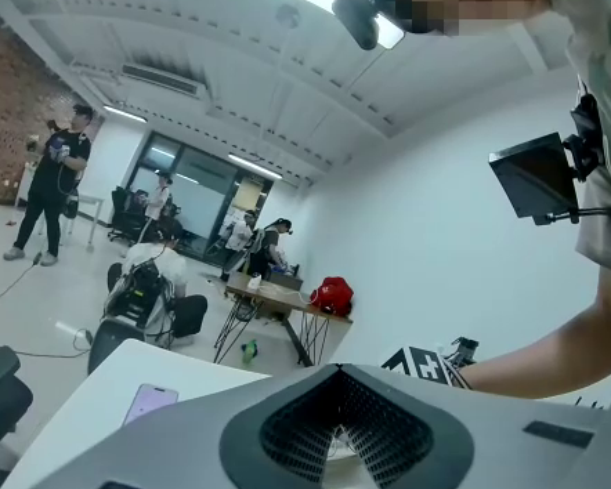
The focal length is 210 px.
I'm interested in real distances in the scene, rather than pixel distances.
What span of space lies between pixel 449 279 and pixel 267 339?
2089 millimetres

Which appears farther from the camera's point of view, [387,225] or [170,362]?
[387,225]

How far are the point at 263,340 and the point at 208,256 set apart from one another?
2.999 m

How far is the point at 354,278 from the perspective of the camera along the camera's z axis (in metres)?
1.804

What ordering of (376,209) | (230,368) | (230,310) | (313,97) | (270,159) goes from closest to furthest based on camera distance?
(230,368), (376,209), (313,97), (230,310), (270,159)

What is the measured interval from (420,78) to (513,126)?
1.000 metres

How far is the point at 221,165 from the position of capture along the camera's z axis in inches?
178.30

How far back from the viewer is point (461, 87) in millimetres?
1270

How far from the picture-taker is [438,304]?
94.9cm

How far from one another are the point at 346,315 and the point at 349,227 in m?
1.026

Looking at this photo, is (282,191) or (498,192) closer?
(498,192)

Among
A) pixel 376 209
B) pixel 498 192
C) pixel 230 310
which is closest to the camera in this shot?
pixel 498 192

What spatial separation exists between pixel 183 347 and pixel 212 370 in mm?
1517

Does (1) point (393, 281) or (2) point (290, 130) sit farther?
(2) point (290, 130)

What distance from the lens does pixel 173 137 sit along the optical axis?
13.725 feet

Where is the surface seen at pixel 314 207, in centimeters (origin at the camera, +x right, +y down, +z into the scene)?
(15.8, -67.7, 384.3)

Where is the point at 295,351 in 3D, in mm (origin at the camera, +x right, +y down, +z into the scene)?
(-145, 1229, 2233)

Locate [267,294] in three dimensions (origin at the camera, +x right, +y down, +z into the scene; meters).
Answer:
(-0.277, 0.357, 1.472)

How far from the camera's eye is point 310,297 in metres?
1.786

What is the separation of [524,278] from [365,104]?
2.284 m

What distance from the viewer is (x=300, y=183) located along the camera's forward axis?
4892mm

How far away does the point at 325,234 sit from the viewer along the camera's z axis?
283.8 cm

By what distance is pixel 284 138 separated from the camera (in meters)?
3.585
